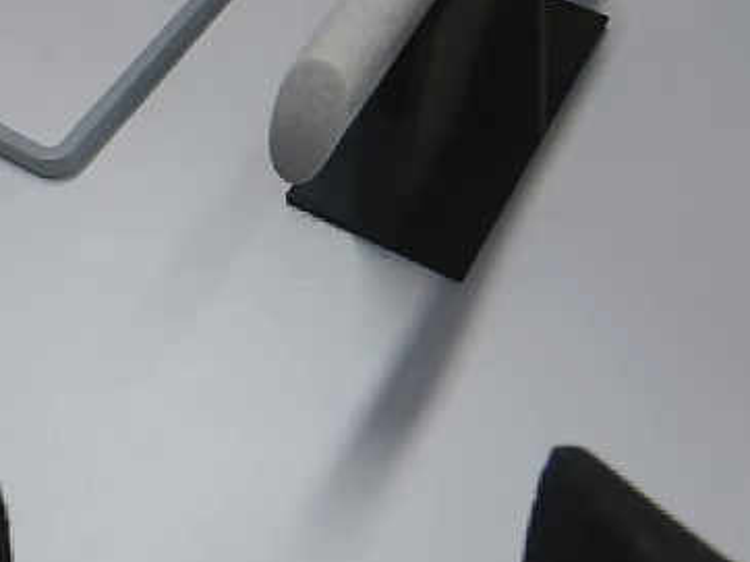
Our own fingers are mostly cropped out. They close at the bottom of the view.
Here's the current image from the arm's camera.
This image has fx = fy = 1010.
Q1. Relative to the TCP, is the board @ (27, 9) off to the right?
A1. no

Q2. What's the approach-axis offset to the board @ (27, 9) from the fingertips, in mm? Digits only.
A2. 367

